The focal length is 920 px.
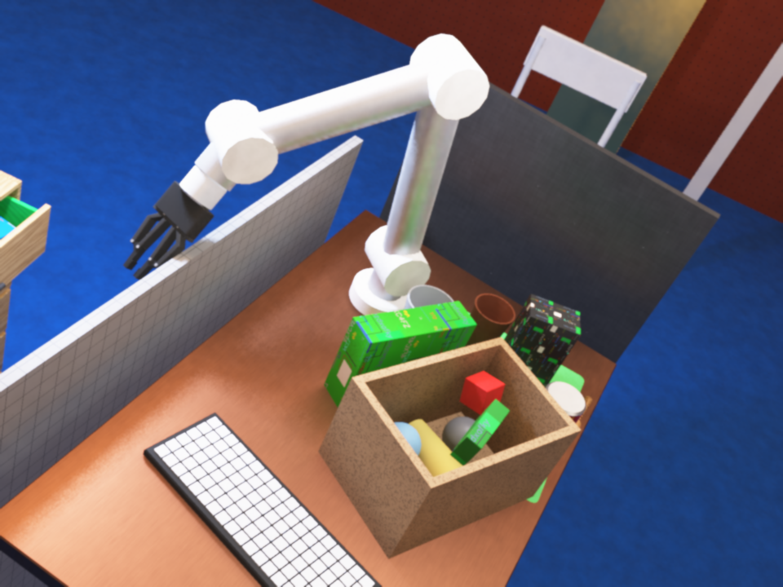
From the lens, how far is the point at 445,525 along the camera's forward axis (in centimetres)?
134.3

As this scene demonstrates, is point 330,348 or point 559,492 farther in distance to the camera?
point 559,492

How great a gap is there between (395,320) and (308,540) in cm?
36.8

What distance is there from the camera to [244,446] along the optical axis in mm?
1349

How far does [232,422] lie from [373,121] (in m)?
0.503

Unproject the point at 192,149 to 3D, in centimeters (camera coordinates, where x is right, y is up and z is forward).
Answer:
(-76.3, 55.1, 353.3)

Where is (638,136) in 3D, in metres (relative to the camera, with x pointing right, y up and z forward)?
(1.284, 0.817, 4.804)

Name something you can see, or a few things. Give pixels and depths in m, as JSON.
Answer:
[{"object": "cup", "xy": [493, 313], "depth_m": 1.692}, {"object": "keyboard", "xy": [253, 509], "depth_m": 1.270}]

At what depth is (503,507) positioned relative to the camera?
1.441 meters

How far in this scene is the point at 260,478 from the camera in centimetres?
131.4

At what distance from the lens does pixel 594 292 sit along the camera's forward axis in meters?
1.960

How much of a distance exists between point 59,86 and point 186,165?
608 millimetres

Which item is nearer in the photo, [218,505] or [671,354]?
[218,505]

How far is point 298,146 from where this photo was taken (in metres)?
1.416

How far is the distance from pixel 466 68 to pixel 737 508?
2278 millimetres

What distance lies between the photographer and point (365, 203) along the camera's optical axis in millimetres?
3662

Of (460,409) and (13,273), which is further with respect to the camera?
(13,273)

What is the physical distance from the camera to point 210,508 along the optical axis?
1.249 meters
